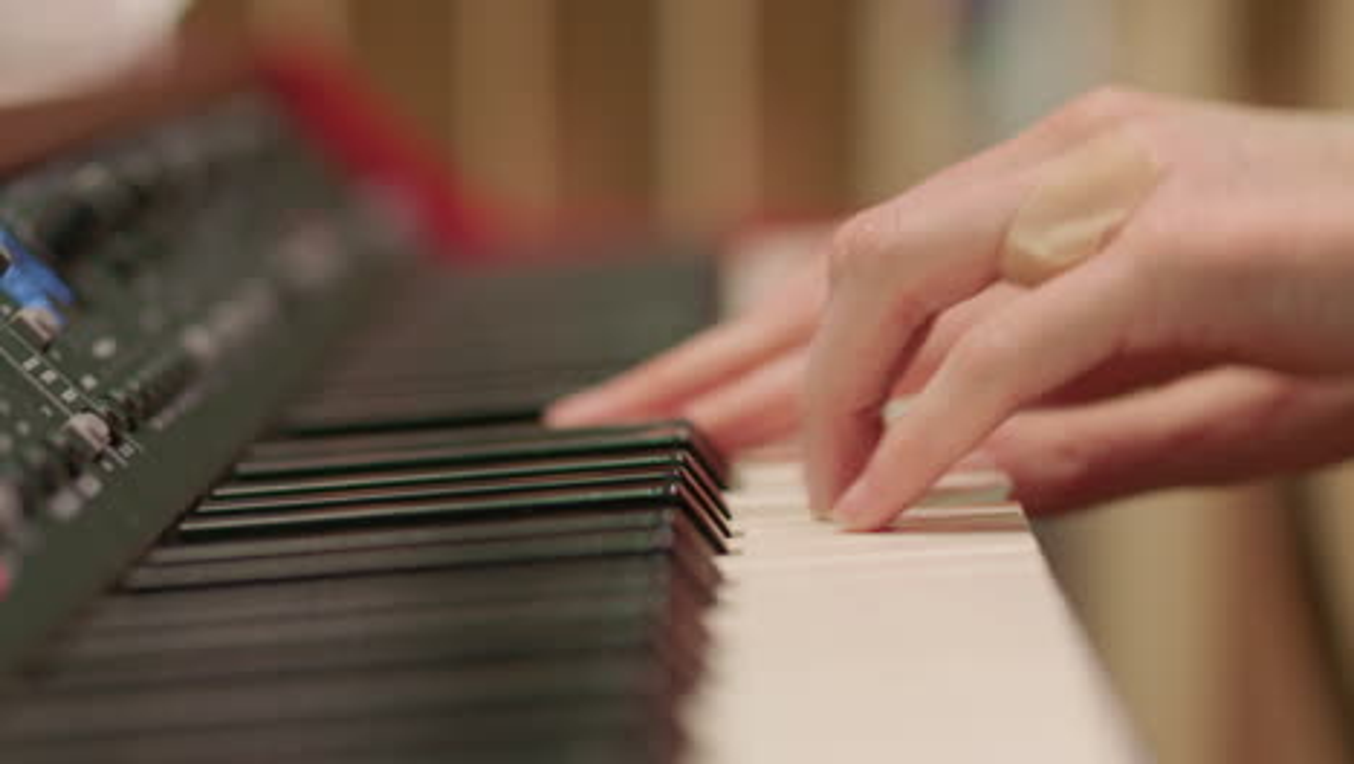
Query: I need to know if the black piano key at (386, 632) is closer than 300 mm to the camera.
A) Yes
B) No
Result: B
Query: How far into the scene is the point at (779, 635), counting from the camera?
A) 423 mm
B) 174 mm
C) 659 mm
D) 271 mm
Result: A
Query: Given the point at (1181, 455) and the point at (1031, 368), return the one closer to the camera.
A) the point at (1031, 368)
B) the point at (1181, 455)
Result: A
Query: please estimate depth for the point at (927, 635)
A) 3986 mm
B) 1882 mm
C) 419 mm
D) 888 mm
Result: C
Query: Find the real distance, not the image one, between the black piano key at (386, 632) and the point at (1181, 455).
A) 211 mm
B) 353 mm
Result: A
